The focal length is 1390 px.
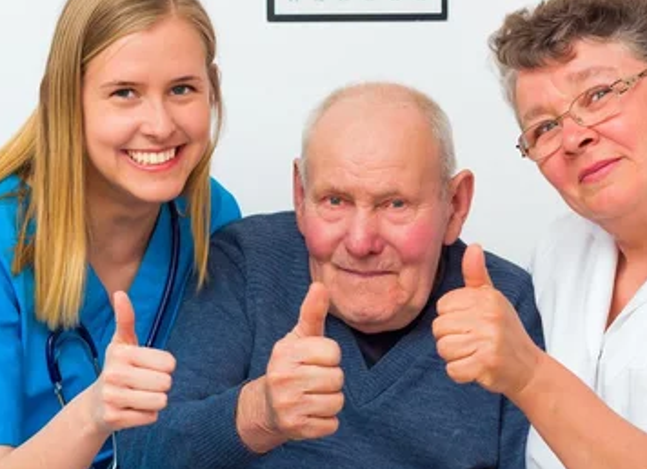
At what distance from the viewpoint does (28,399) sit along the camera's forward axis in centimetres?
190

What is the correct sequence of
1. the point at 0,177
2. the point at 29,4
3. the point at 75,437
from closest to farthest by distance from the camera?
the point at 75,437, the point at 0,177, the point at 29,4

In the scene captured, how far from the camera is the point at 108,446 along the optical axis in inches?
78.1

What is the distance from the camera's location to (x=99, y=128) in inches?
74.1

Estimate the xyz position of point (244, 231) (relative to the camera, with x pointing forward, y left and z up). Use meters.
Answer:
(2.07, 0.12, 0.00)

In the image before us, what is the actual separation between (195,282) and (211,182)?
0.25 m

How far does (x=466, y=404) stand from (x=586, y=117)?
43 cm

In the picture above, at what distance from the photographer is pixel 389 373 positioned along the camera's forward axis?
1936 mm

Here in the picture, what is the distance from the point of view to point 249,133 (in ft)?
8.78

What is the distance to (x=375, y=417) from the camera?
74.9 inches

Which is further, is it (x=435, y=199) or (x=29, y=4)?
(x=29, y=4)

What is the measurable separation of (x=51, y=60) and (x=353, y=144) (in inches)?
16.9

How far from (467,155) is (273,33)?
440 millimetres

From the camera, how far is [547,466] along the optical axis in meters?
1.84

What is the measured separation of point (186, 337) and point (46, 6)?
1001 mm

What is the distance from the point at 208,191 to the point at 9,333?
0.39m

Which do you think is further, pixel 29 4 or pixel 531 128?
pixel 29 4

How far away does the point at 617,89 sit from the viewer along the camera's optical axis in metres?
1.80

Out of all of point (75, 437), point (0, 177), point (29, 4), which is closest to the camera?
point (75, 437)

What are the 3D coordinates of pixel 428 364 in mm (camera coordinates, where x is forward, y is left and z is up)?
(1947, -146, -182)

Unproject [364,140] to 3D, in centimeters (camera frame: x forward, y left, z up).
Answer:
(190, -6, 13)

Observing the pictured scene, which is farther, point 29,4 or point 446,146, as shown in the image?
point 29,4

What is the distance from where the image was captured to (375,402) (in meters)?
1.91
